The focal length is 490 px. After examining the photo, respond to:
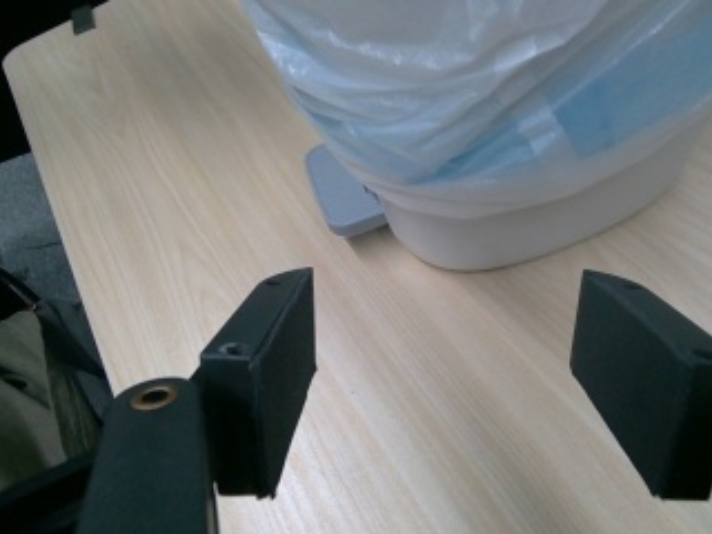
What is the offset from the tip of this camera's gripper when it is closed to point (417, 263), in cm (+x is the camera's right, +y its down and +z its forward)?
(1.6, -0.8, 16.0)

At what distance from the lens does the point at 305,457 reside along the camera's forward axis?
0.233 metres

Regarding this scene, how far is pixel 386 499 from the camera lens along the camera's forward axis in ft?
0.701

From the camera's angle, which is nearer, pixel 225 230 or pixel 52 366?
pixel 225 230

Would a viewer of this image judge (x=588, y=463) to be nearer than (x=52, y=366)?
Yes

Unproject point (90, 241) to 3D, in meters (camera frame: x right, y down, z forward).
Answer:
(-0.179, -0.017, 0.343)

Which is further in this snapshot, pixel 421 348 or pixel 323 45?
pixel 421 348

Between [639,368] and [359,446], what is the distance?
6.77 inches

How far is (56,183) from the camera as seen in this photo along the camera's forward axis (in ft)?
1.259

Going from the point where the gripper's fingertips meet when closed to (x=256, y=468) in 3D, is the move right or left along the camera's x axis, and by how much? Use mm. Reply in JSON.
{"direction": "left", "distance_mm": 33}

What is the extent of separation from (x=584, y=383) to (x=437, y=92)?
9.0cm

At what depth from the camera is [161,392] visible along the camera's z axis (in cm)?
6.8

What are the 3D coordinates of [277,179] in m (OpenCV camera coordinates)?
(-0.052, -0.059, 0.330)

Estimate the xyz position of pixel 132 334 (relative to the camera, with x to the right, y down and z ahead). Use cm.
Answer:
(-13.0, 4.0, 29.4)

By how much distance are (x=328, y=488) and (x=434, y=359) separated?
0.078 meters

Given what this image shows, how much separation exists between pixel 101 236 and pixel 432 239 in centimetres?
23.5

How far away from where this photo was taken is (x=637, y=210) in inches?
9.63

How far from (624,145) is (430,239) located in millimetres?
99

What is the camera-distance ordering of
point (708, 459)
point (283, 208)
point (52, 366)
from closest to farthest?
1. point (708, 459)
2. point (283, 208)
3. point (52, 366)

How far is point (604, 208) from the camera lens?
8.95 inches

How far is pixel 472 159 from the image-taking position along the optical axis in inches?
6.43

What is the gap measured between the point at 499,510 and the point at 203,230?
23.8 centimetres

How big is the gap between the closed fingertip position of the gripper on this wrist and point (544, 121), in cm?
7.6

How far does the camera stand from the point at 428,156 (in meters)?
0.161

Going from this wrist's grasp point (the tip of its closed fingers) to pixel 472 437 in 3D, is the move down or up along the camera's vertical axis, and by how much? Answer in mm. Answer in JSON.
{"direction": "down", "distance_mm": 71}

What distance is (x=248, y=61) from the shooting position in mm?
407

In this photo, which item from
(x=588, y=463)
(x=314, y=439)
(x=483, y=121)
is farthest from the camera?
(x=314, y=439)
